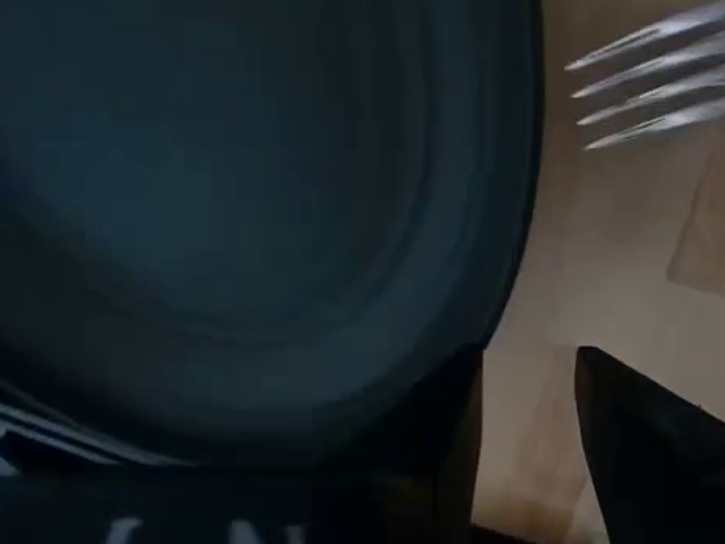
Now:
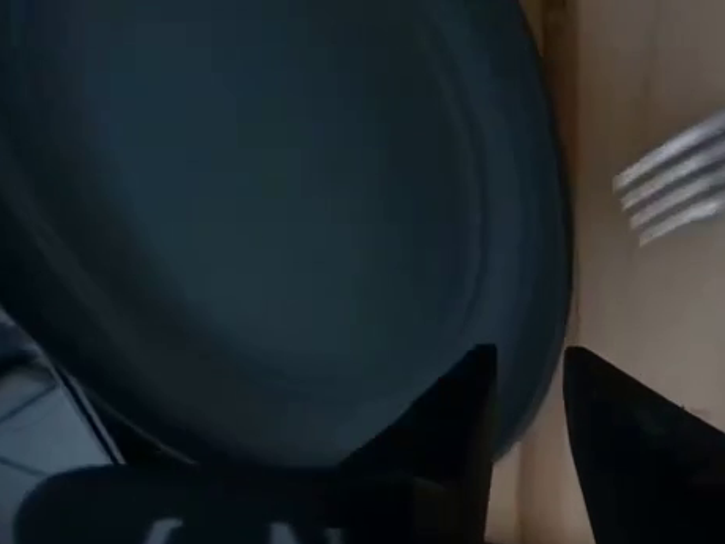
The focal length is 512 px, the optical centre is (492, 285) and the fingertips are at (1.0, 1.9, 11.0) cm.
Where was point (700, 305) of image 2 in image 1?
[642, 238]
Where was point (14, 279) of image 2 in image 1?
out of view
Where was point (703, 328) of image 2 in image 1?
[640, 268]
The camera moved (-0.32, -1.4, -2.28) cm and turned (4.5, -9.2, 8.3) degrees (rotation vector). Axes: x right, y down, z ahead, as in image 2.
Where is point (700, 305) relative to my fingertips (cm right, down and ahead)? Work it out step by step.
In image 1: (642, 238)
Lens distortion: small
With the camera's turn undone = (642, 238) rotated by (-4.5, 9.2, -8.3) degrees = (729, 248)
Disparity in y = 248 - 305 = -57 px
Pixels from centre = 248 - 285 = -37 px
Depth = (focal length × move down - pixels from centre × move ahead) / disparity = (512 × (-1.4) - (-37) × (-2.28)) / (-57) = (-716.8 - 84.36) / (-57) = -801.16 / (-57) = 14.1 cm
Right of the camera = (x - centre x) × depth / focal length = (700 - 492) × 14.1 / 512 = 5.7 cm
Down from the camera = (y - centre y) × depth / focal length = (305 - 285) × 14.1 / 512 = 0.6 cm
From the fingertips = (right, down, depth) - fingertips = (5.7, 0.6, 14.1) - (1.0, 1.9, 11.0) = (4.7, -1.3, 3.1) cm
Would the fingertips close on that exact spot? no
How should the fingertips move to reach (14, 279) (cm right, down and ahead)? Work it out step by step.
In image 1: out of view, so can't triangulate
Depth by eye ≈ 21.6 cm
Right of the camera ≈ -20.4 cm
Down from the camera ≈ -0.2 cm
From the fingertips = (right, down, depth) - fingertips = (-20.4, -0.2, 21.6) - (1.0, 1.9, 11.0) = (-21.4, -2.1, 10.6) cm
Would the fingertips close on that exact spot? no
